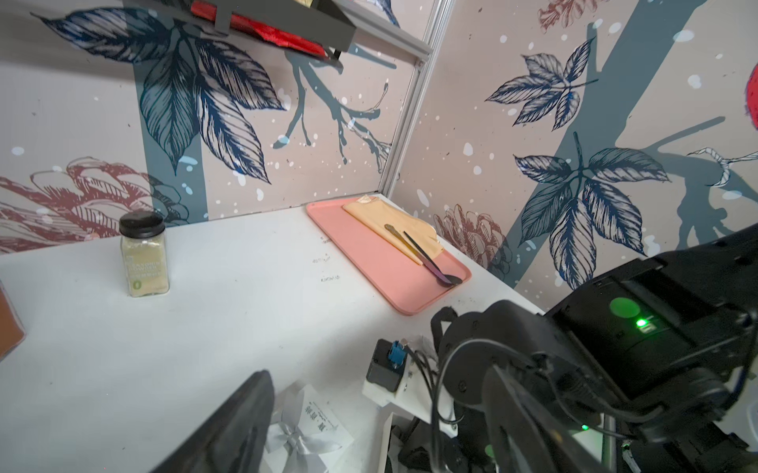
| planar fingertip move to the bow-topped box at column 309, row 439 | 0.066 m left, 0.198 m down |
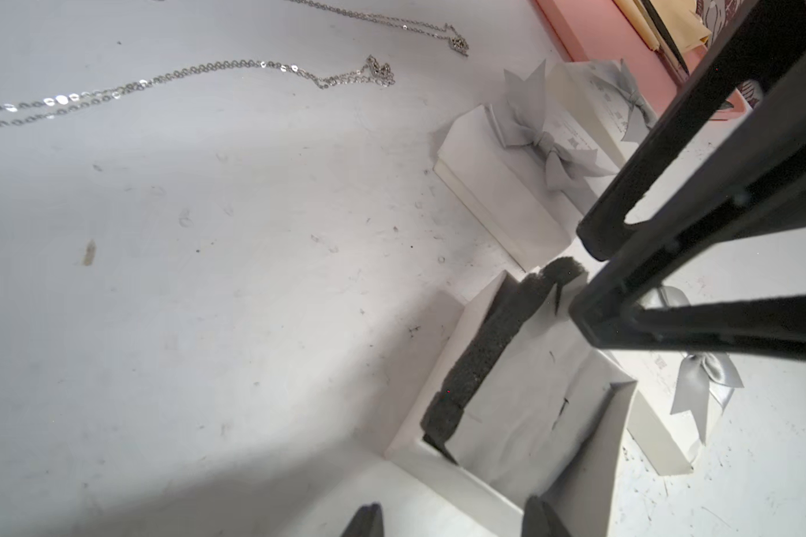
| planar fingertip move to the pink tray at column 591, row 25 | 0.132 m right, 0.140 m up |
